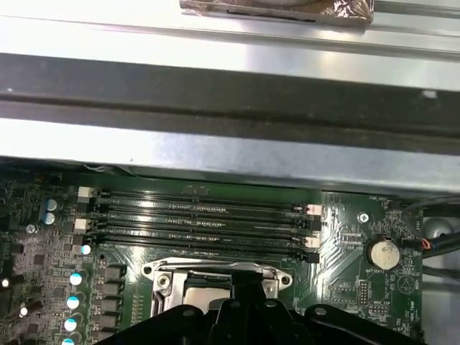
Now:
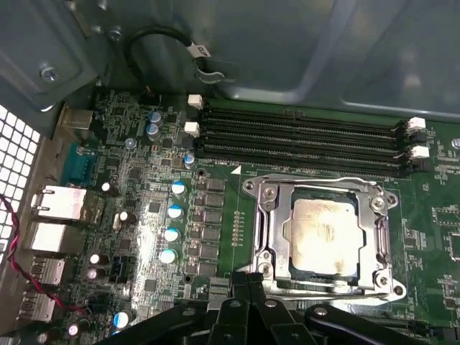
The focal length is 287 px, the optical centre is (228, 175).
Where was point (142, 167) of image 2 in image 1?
[46, 252]
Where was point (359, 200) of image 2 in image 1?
hidden
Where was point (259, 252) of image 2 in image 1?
hidden
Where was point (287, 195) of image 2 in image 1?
[180, 284]
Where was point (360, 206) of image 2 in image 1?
hidden
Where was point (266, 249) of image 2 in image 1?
hidden
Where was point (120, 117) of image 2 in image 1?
[21, 199]
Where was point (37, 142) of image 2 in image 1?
out of view
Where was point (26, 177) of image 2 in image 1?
out of view
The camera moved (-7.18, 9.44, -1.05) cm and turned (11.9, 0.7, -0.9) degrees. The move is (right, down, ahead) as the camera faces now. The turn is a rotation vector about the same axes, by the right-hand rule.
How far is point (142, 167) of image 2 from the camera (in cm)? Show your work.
In image 1: (46, 252)
Lens distortion: small
Without the rotation = (46, 252) rotated by (-11.9, -0.7, 0.9) degrees = (24, 318)
Disparity in y = 318 - 167 = 151 px
Pixels from centre = 318 - 175 = 143 px
Depth = (focal length * move down - pixels from centre * move ahead) / disparity = (287 * 9.44 - 143 * (-1.05)) / 151 = (2709.28 - (-150.15)) / 151 = 2859.43 / 151 = 18.9 cm
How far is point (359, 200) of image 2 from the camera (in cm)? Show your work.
In image 1: hidden, so can't triangulate
Estimated depth ≈ 17.9 cm
